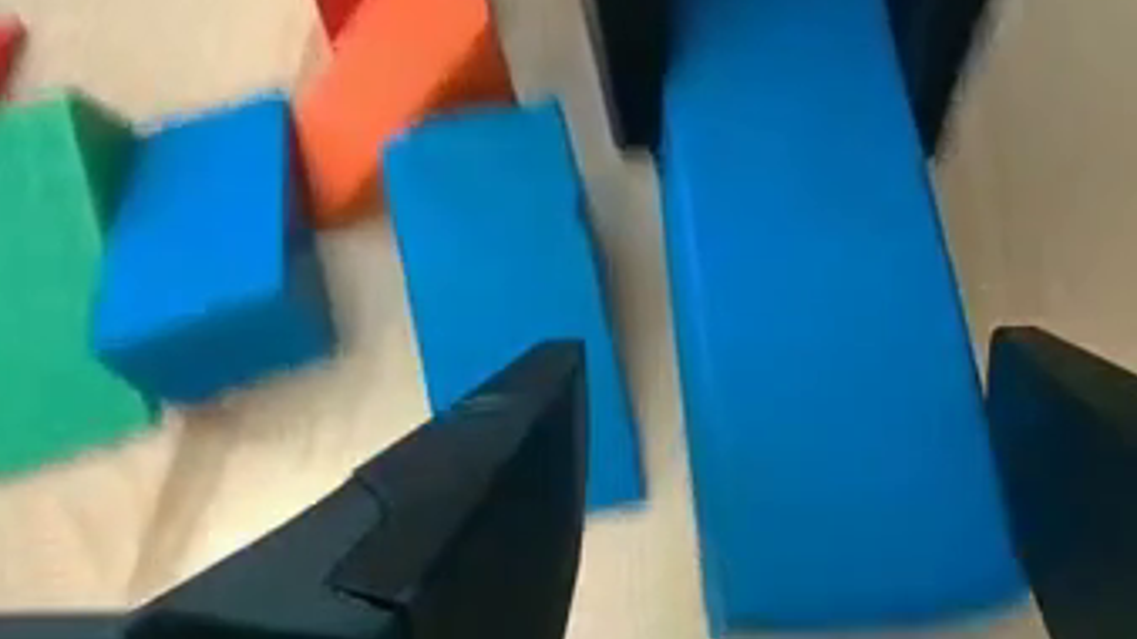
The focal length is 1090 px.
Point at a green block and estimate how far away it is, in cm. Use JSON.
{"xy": [18, 166], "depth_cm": 18.2}
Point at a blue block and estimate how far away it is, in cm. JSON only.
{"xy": [842, 462], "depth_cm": 10.8}
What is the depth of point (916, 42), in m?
0.13
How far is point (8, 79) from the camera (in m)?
0.22
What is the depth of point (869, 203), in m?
0.12
